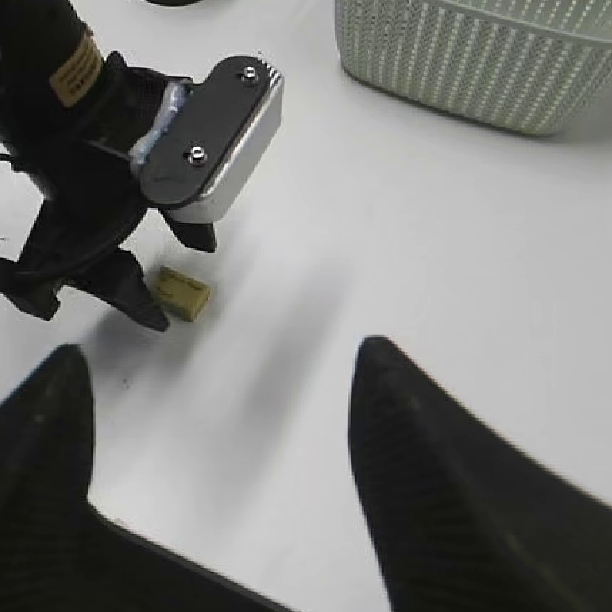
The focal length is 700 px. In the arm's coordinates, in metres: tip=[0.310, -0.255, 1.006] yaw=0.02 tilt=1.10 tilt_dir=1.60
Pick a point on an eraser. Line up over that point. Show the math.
Eraser: pixel (184, 293)
Where the gripper would land: below the image
Gap right in the image ~ -0.023 m
Gap up in the image ~ 0.165 m
Image right, in the arm's axes = (cos(yaw), sin(yaw)) = (cos(0.02), sin(0.02)) = (1.000, 0.020)
Image up, in the arm's axes = (-sin(yaw), cos(yaw)) = (-0.020, 1.000)
Move = gap right * image right + gap up * image up = -0.023 * (1.000, 0.020) + 0.165 * (-0.020, 1.000) = (-0.026, 0.165) m
Goal = tip + move = (0.310, -0.255) + (-0.026, 0.165) = (0.284, -0.090) m
Length of the move = sqrt((-0.026)**2 + 0.165**2) = 0.167 m
Lined up to begin with (within 0.02 m)? 0.167 >= 0.02, so no
